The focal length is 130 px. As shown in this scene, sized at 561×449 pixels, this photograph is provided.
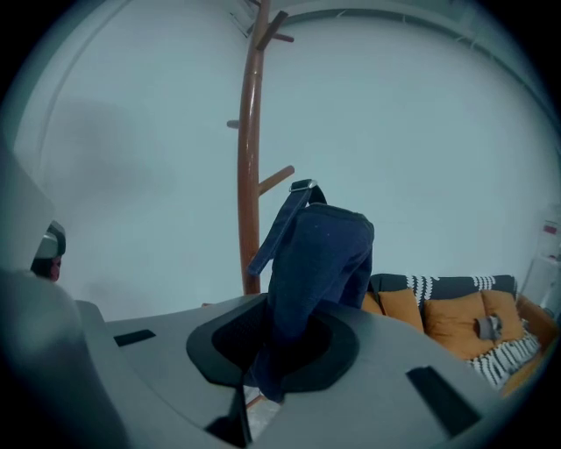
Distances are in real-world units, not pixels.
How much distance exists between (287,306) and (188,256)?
61.2 cm

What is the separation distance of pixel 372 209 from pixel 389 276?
0.35 metres

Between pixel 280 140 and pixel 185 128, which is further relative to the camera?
pixel 280 140

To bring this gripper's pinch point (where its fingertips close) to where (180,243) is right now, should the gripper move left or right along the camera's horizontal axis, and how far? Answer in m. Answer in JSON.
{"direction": "left", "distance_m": 0.415}

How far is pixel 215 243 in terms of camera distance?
650 mm

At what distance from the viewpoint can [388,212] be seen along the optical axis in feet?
1.67

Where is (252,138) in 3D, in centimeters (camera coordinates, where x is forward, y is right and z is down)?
(16.5, -3.9, -12.2)

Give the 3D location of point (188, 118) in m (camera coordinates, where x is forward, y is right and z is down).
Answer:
(0.403, -0.387, -0.453)

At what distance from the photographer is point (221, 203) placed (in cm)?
65.8

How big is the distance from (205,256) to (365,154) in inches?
35.51

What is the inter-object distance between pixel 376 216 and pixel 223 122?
2.927 feet

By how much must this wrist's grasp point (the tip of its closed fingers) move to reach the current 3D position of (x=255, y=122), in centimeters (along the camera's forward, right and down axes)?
(5.4, -2.9, -20.1)

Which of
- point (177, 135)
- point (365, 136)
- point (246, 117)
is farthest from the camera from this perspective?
point (365, 136)

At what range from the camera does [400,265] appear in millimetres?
515

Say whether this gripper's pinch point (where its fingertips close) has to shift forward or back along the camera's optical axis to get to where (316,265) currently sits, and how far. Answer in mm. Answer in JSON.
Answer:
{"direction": "back", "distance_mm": 29}

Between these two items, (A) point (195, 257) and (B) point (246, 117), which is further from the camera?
(A) point (195, 257)

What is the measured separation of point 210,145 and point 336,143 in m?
0.59

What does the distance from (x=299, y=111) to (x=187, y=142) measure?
564mm

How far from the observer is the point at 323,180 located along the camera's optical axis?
0.60 meters

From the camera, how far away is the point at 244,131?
0.16 metres

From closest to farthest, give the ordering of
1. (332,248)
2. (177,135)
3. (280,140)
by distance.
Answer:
(332,248) < (177,135) < (280,140)

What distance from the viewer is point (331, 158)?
1.845 feet

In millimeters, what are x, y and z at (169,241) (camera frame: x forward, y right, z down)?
(435, -440, 63)

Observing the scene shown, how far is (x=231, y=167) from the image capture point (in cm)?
67.9

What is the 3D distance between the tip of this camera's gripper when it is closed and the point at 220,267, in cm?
69.8

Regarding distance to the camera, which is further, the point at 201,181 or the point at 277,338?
the point at 201,181

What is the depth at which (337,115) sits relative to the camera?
0.51 m
